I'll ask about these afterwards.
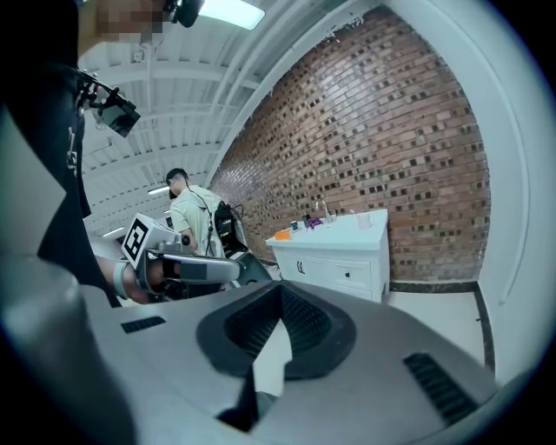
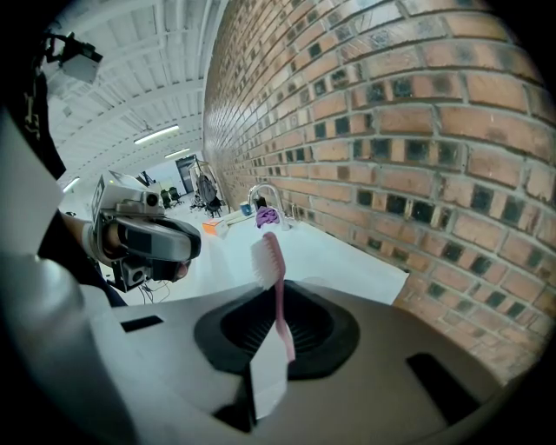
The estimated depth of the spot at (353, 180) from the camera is 31.7 centimeters.
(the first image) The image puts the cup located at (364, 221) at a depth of 80.2 centimeters.
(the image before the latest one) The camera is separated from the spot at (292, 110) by 115.4 centimeters.
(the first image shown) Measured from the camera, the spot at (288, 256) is 118.5 centimeters away.
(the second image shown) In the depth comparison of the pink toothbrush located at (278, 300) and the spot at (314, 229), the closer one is the pink toothbrush located at (278, 300).
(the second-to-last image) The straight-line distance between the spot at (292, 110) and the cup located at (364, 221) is 129.1 centimeters.
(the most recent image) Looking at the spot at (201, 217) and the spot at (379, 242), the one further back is the spot at (201, 217).
